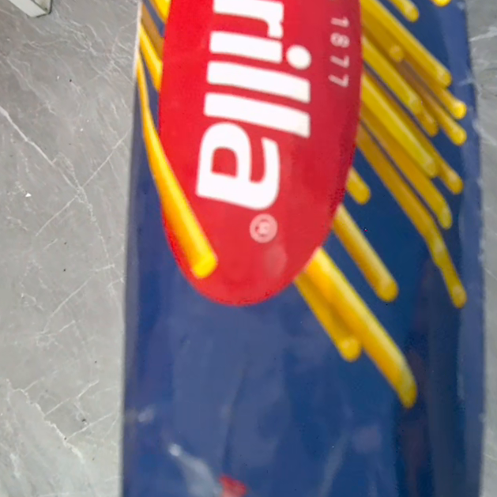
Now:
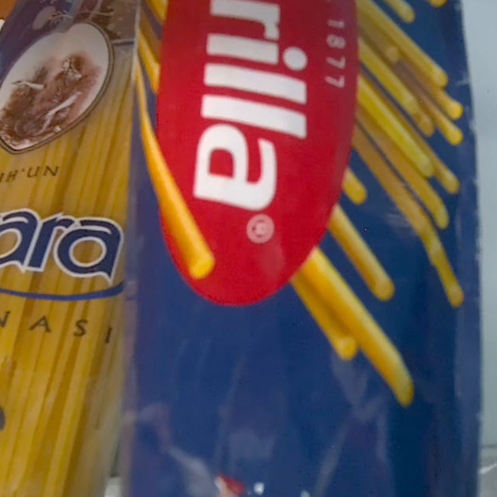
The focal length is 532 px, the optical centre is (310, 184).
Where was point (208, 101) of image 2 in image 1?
moved
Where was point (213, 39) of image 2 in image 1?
moved
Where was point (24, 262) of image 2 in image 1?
out of view
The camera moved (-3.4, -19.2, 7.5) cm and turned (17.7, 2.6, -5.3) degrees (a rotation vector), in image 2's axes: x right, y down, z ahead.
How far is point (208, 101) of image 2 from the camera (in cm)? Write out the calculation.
In image 1: it moved, so can't triangulate
Depth: about 7.2 cm
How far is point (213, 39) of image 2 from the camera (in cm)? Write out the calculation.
In image 1: it moved, so can't triangulate
Depth: about 7.6 cm
